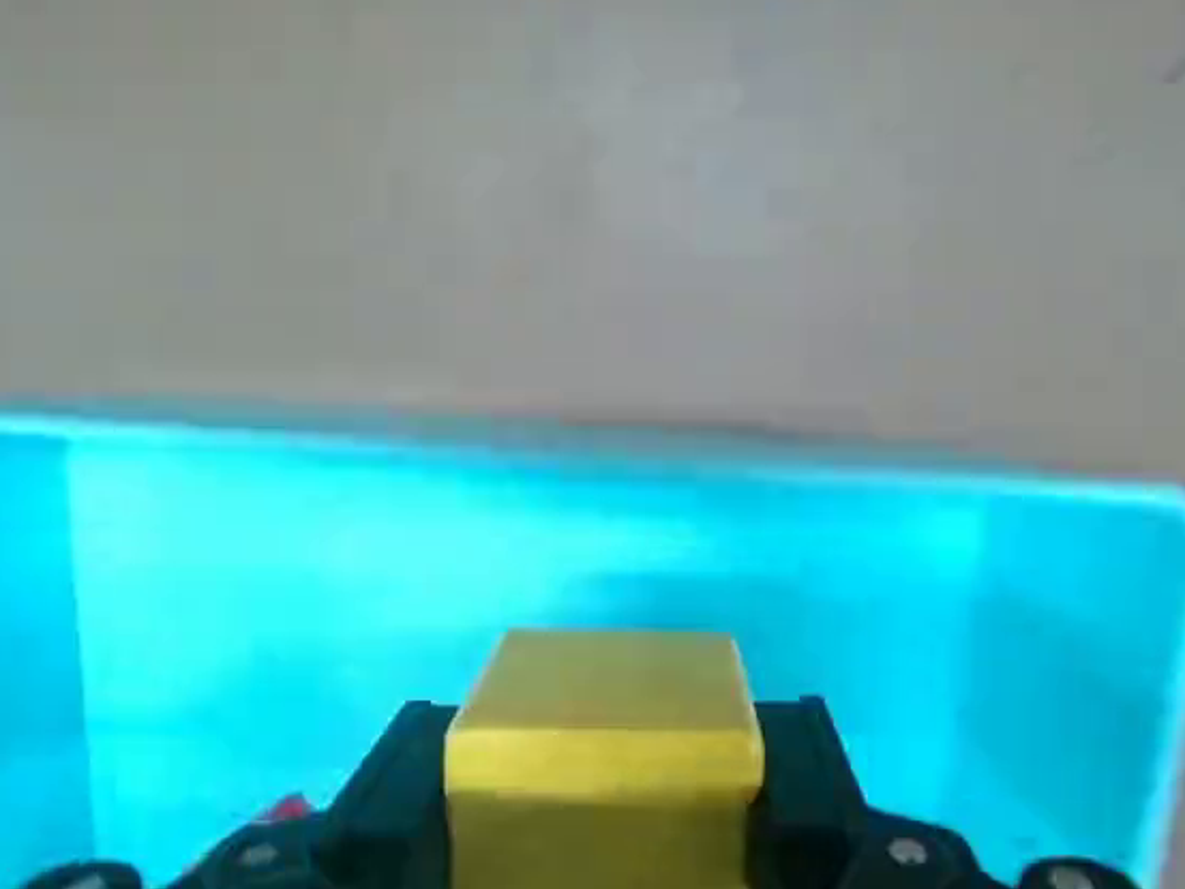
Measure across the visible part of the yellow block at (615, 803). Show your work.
True size ≈ 4.2 cm
Edge pixels: (448, 803), (746, 803)
Size in pixels = 746 − 448 = 298 px
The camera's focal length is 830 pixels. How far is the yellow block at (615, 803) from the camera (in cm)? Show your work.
Distance = focal length × true size ÷ size in pixels = 830 × 4.2 ÷ 298 = 11.7 cm
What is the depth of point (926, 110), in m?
0.250
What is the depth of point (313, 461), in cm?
26.7
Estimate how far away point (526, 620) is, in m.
0.277
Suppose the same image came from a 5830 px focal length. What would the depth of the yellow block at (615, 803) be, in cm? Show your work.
Distance = focal length × true size ÷ size in pixels = 5830 × 4.2 ÷ 298 = 82.2 cm
